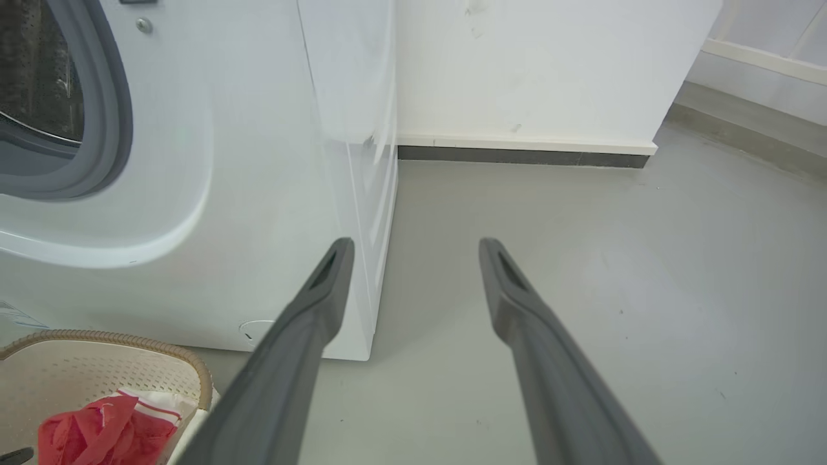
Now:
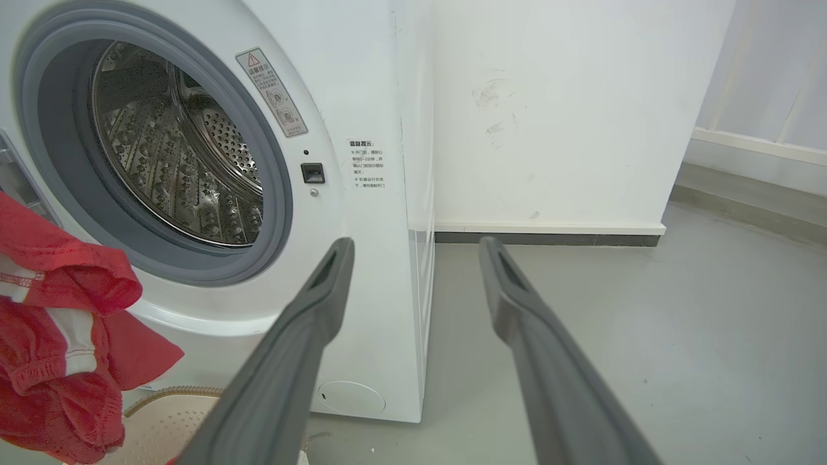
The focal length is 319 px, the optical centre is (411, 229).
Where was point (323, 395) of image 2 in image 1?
[247, 335]
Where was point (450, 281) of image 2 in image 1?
[413, 202]
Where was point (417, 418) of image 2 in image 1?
[365, 356]
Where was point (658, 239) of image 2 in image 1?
[646, 160]
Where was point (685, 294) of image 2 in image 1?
[669, 221]
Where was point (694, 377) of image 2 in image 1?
[671, 310]
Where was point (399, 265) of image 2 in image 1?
[309, 167]
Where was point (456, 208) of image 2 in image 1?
[424, 115]
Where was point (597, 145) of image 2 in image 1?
[599, 38]
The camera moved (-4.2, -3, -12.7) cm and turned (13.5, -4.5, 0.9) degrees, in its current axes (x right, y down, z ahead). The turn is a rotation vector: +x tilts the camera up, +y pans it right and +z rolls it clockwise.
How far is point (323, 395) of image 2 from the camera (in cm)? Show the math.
Same point in image 1: (247, 335)
Lens distortion: small
With the camera's turn undone = (247, 335) rotated by (-13.5, 4.5, -0.9) degrees = (263, 424)
Disparity in x = 263 - 323 = -60 px
Pixels from centre = 263 - 411 = -148 px
Depth = (focal length × move right - pixels from centre × move ahead) / disparity = (319 × (-4.2) - (-148) × (-12.7)) / (-60) = (-1339.8 - 1879.6) / (-60) = -3219.4 / (-60) = 53.7 cm
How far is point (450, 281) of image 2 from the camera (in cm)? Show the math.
Same point in image 1: (413, 202)
Lens distortion: small
With the camera's turn undone = (413, 202) rotated by (-13.5, 4.5, -0.9) degrees = (439, 277)
Disparity in x = 439 - 450 = -11 px
Pixels from centre = 439 - 411 = 28 px
Depth = (focal length × move right - pixels from centre × move ahead) / disparity = (319 × (-4.2) - 28 × (-12.7)) / (-11) = (-1339.8 - (-355.6)) / (-11) = -984.2 / (-11) = 89.5 cm
